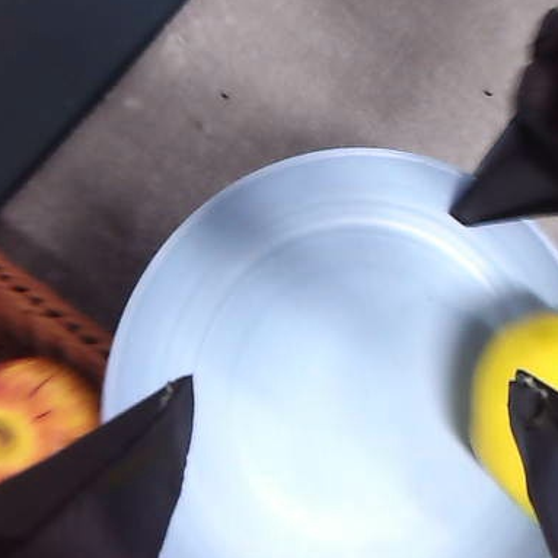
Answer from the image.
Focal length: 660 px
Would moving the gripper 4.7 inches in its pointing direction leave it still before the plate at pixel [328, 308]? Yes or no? Yes.
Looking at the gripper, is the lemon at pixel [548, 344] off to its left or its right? It's right for the lemon at pixel [548, 344].
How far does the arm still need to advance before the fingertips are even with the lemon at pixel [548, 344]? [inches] About 4.8 inches.
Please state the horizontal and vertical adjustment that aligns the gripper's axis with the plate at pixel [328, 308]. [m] The in-plane displacement from the gripper axis to the plate at pixel [328, 308] amounts to 0.011 metres left and 0.051 metres down.
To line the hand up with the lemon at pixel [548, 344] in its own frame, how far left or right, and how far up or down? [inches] The gripper should go 3.1 inches right and 2.0 inches down.
